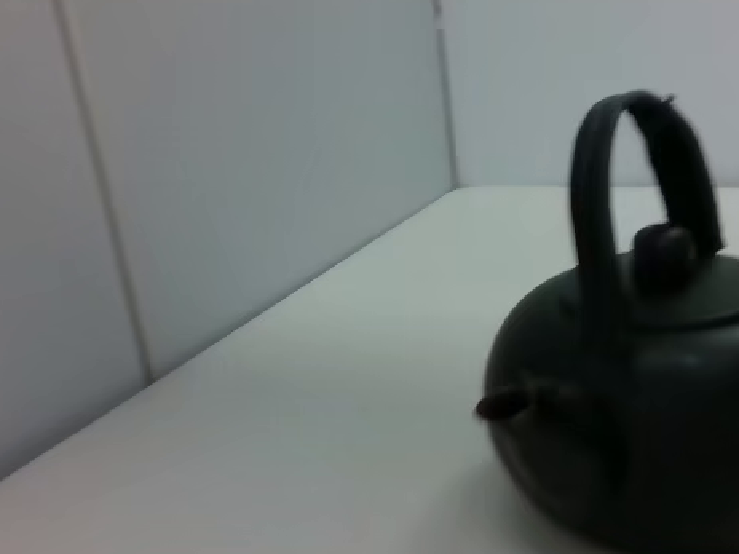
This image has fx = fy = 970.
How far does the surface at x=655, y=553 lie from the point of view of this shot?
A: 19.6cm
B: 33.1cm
B
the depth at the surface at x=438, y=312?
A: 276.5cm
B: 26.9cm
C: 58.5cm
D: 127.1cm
C
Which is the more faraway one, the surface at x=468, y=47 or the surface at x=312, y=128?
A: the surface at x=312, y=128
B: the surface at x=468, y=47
B
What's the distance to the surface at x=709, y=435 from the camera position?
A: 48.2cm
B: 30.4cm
B
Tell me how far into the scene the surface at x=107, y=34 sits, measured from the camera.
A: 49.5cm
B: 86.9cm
A
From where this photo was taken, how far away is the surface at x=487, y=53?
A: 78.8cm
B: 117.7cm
A
